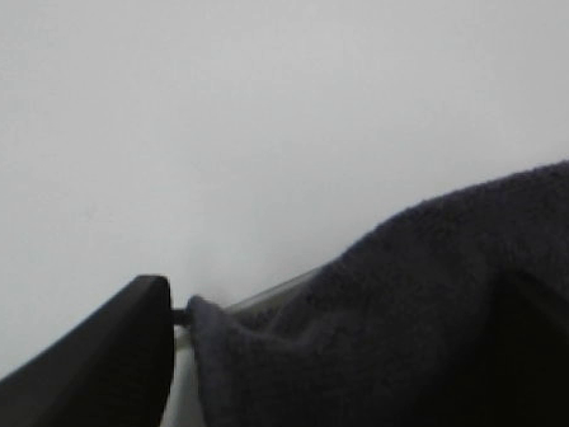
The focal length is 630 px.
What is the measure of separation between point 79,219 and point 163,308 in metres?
0.069

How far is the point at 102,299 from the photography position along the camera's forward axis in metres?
0.160

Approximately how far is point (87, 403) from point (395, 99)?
0.384ft

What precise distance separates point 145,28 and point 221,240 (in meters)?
0.094

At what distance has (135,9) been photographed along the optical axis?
0.222 meters

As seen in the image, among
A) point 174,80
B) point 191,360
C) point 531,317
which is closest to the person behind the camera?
point 531,317

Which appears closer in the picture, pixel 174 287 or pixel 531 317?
pixel 531 317

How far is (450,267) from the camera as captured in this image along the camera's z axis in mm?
117

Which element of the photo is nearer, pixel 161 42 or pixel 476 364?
pixel 476 364

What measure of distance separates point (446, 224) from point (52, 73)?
5.92 inches

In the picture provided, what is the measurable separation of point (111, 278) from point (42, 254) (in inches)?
0.87

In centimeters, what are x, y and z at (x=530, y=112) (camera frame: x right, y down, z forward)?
(6.4, -2.6, 15.9)

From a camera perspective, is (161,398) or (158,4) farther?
(158,4)

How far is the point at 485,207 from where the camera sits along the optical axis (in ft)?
0.389

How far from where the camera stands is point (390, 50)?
0.600ft

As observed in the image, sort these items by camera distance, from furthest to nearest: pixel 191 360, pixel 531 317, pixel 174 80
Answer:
pixel 174 80 > pixel 191 360 > pixel 531 317

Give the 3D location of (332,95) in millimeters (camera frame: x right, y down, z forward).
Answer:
(14, -34, 179)

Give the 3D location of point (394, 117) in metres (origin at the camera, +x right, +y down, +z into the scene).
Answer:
(0.030, -0.026, 0.169)

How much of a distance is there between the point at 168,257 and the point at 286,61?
0.233 ft

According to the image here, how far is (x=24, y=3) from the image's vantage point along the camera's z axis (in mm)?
237

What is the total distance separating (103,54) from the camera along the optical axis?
0.212 meters

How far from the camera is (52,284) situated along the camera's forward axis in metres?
0.165

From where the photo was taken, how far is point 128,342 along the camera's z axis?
100 mm
